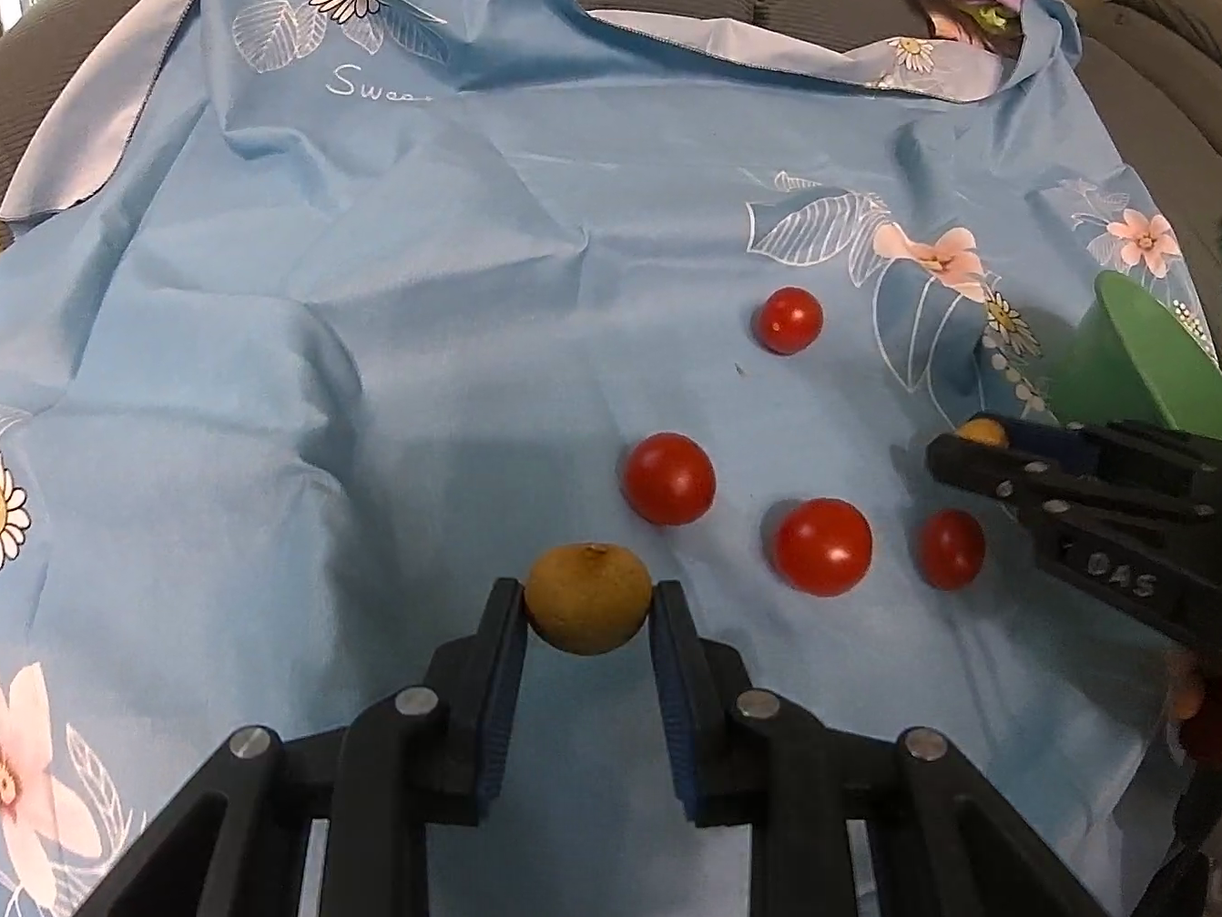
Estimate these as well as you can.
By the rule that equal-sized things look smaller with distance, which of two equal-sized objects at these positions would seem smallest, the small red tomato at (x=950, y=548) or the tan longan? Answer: the small red tomato
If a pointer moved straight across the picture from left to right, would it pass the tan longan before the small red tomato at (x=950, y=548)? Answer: yes
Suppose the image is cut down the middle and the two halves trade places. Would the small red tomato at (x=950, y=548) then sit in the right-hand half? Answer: no
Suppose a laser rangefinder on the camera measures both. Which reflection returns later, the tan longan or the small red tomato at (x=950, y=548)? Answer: the small red tomato
